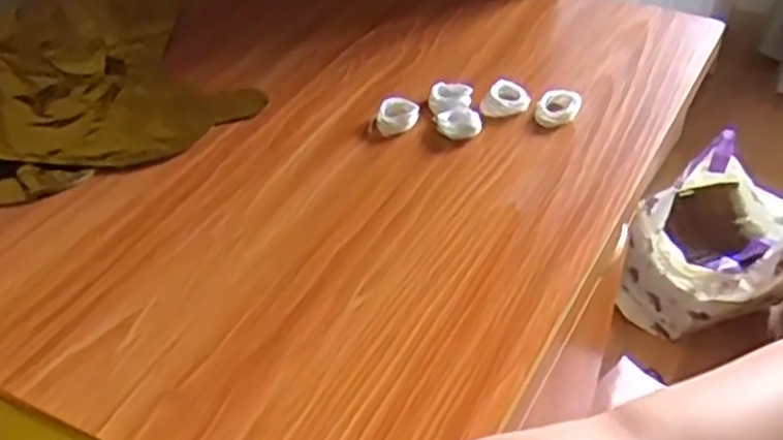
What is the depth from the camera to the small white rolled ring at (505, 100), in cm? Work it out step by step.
Opposite edges: (480, 101), (530, 101)
Actual size across the view ≈ 3.5 cm
Apparent size = 530 − 480 = 50 px
Focal length ≈ 780 px
Depth = focal length × actual size ÷ apparent size = 780 × 3.5 ÷ 50 = 54.6 cm
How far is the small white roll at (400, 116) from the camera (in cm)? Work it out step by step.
Opposite edges: (375, 116), (419, 116)
Actual size across the view ≈ 2.9 cm
Apparent size = 419 − 375 = 44 px
Depth = focal length × actual size ÷ apparent size = 780 × 2.9 ÷ 44 = 51.4 cm
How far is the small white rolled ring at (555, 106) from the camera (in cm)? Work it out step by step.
Opposite edges: (535, 109), (580, 109)
Actual size across the view ≈ 3.1 cm
Apparent size = 580 − 535 = 45 px
Depth = focal length × actual size ÷ apparent size = 780 × 3.1 ÷ 45 = 53.7 cm
